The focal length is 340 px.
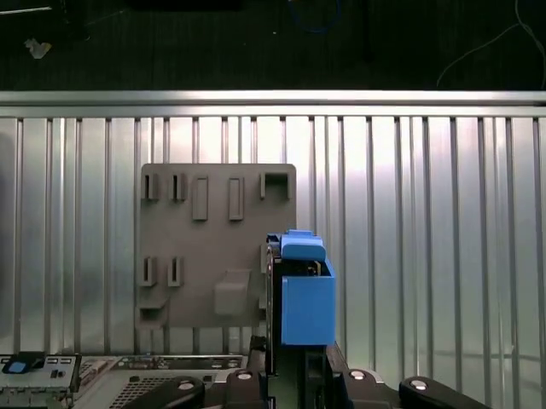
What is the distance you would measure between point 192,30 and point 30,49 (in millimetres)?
617

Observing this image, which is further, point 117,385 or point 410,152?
point 410,152

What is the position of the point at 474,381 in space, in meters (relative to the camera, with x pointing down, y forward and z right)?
(0.239, 0.461, 0.278)

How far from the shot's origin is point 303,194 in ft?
1.51

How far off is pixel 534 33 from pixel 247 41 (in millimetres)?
1139

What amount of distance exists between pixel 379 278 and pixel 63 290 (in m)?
0.43

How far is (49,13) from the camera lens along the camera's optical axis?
1.24 metres

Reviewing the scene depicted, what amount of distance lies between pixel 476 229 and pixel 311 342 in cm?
43.9

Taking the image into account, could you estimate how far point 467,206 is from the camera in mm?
466

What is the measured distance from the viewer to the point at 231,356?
441 millimetres

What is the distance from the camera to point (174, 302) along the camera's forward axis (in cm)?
44.5

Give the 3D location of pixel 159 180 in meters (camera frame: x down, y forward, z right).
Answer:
(-0.038, 0.444, -0.151)

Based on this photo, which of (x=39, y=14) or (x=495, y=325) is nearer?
(x=495, y=325)

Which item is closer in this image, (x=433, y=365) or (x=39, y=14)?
(x=433, y=365)

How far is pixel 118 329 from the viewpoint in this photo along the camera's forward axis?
44.9 cm

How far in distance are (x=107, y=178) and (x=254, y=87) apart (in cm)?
94.0

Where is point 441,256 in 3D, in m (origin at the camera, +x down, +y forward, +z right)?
(0.066, 0.464, 0.232)

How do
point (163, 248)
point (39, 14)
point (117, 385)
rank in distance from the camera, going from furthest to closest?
point (39, 14) > point (163, 248) > point (117, 385)

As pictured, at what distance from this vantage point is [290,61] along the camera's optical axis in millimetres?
1285

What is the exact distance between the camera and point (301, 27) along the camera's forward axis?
1292mm

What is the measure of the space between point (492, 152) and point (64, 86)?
56.23 inches

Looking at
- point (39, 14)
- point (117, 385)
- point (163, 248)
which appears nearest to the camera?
point (117, 385)

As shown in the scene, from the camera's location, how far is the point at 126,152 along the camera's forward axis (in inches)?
17.87
